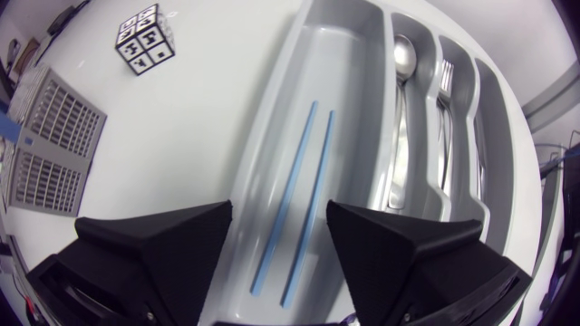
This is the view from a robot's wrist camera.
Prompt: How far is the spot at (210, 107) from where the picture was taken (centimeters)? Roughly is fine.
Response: The spot at (210, 107) sits about 19 cm away.

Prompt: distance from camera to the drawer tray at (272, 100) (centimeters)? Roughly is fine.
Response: Depth: 13 cm.

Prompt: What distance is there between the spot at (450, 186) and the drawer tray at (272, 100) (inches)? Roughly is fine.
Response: Around 8 in.

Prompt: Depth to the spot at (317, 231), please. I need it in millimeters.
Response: Depth: 154 mm.

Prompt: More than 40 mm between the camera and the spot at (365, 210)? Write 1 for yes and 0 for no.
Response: 1

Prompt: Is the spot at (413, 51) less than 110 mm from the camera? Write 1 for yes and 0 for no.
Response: 0

